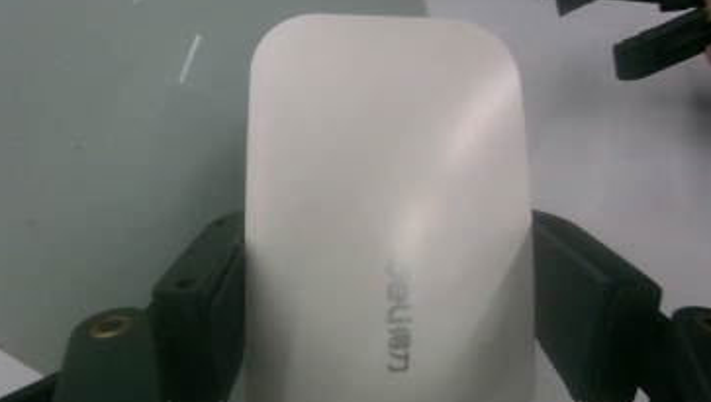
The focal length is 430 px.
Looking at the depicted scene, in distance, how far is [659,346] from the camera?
67mm

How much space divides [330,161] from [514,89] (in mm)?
44

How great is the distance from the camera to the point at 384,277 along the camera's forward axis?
85mm

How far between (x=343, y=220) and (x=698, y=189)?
0.950 feet

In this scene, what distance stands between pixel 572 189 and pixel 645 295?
0.774 ft

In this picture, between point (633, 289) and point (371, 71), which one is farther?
point (371, 71)

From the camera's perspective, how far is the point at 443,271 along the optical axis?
86mm

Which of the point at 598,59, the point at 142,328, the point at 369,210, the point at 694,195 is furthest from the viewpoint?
the point at 598,59

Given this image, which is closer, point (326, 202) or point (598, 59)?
point (326, 202)

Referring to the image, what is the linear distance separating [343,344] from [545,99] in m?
0.33

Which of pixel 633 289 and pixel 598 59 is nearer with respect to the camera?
pixel 633 289

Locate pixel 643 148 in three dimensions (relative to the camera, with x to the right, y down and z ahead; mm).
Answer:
(201, -37, 301)

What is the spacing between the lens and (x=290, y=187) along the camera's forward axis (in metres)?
0.09

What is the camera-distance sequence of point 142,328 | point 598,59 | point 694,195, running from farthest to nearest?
point 598,59 → point 694,195 → point 142,328

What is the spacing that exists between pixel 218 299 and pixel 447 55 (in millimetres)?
68

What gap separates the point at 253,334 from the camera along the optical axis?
8.4 centimetres

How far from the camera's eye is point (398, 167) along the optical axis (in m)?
0.09

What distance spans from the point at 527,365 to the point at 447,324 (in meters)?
0.02

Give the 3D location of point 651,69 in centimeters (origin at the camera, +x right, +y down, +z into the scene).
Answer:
(15.7, -7.0, 23.0)

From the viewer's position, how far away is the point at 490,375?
8.5cm

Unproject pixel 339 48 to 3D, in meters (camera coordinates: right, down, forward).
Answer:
(-0.003, -0.033, 0.093)

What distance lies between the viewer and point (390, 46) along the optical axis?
9.2cm

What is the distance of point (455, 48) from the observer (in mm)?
94
